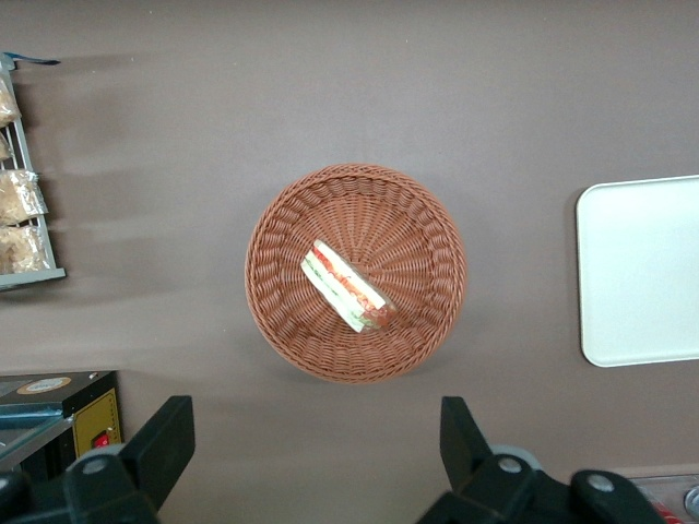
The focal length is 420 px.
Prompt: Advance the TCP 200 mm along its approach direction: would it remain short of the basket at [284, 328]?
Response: yes

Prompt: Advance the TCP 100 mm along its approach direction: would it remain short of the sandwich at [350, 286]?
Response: yes

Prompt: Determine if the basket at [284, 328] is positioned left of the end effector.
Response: yes

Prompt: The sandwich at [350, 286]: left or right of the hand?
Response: right

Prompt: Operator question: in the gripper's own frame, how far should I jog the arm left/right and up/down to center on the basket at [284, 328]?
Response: 80 mm to the left; 103 mm down

